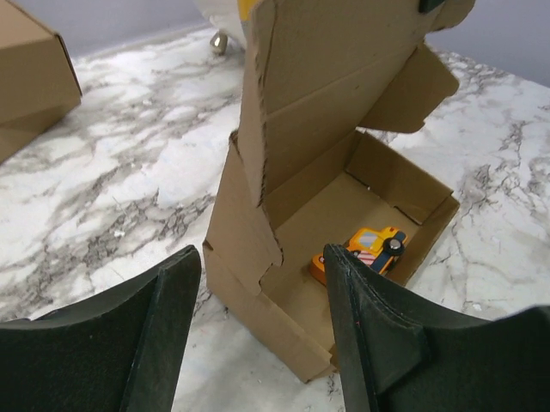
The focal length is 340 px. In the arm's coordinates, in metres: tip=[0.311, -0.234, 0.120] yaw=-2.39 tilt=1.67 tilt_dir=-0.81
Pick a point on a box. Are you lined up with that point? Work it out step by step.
Box: at (333, 68)
Where the gripper would land if lowered vertically: (261, 252)
Error right in the image ≈ 0.028 m
Error up in the image ≈ 0.058 m
Image right, in the arm's axes = (cos(yaw), sin(yaw)) = (cos(-2.39), sin(-2.39)) = (-0.731, -0.683)
Image up, in the arm's axes = (-sin(yaw), cos(yaw)) = (0.683, -0.731)
Move = error right · image right + error up · image up = 0.028 · (-0.731, -0.683) + 0.058 · (0.683, -0.731) = (0.019, -0.062) m
New position = tip + move = (0.311, -0.234) + (0.019, -0.062) = (0.330, -0.296) m
Length of the move = √(0.019² + (-0.062)²) = 0.065 m
Lined up (within 0.02 m)? 0.065 ≥ 0.02, so no
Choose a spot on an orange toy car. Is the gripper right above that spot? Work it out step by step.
Orange toy car: at (375, 248)
Where the gripper would land if lowered vertically: (261, 252)
Error right in the image ≈ 0.088 m
Error up in the image ≈ 0.069 m
Image right, in the arm's axes = (cos(yaw), sin(yaw)) = (cos(-2.39), sin(-2.39)) = (-0.731, -0.683)
Image up, in the arm's axes = (-sin(yaw), cos(yaw)) = (0.683, -0.731)
Move = error right · image right + error up · image up = 0.088 · (-0.731, -0.683) + 0.069 · (0.683, -0.731) = (-0.017, -0.111) m
New position = tip + move = (0.311, -0.234) + (-0.017, -0.111) = (0.294, -0.345) m
Length of the move = √((-0.017)² + (-0.111)²) = 0.112 m
Lined up (within 0.02 m)? 0.112 ≥ 0.02, so no
